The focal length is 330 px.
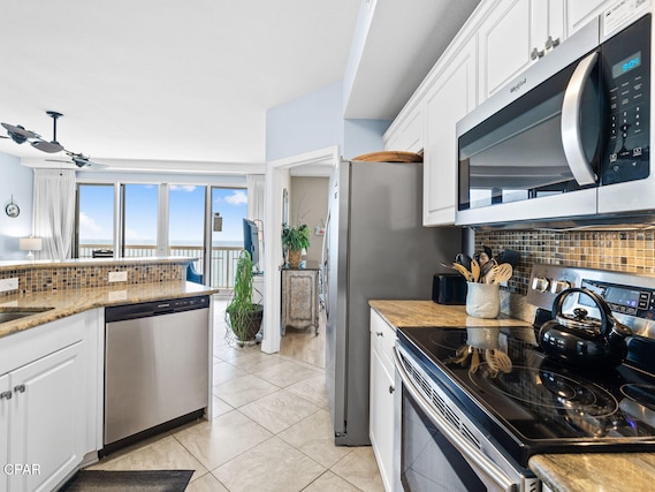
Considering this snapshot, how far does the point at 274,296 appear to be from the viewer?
3.51 meters

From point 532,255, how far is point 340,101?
7.27 ft

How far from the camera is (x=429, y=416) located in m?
0.87

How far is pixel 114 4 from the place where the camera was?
2.03 metres

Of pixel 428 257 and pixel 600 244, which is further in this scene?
pixel 428 257

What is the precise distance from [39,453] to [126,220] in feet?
19.7

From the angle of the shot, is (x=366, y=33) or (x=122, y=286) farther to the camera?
(x=122, y=286)

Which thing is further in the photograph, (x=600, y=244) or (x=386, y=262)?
(x=386, y=262)

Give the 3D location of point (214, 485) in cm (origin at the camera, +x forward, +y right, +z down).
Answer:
(160, -55, 117)

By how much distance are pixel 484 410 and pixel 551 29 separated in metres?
1.02

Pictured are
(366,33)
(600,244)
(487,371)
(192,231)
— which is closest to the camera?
(487,371)

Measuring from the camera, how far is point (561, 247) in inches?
49.7

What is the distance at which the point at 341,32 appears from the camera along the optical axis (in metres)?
2.31

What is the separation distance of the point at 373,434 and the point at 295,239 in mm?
2726

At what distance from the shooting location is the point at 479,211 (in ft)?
3.96

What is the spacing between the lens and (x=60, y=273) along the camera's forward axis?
82.1 inches

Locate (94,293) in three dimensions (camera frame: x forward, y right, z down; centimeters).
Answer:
(201, -143, 29)

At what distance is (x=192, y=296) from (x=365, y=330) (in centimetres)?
110

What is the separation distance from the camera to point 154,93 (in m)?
3.31

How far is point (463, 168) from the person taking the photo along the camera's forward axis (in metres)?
1.34

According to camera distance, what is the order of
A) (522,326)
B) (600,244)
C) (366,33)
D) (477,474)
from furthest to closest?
(366,33) > (522,326) > (600,244) > (477,474)

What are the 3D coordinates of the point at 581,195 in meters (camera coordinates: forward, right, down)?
(0.76, 0.59, -0.12)

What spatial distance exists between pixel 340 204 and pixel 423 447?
1.25 meters
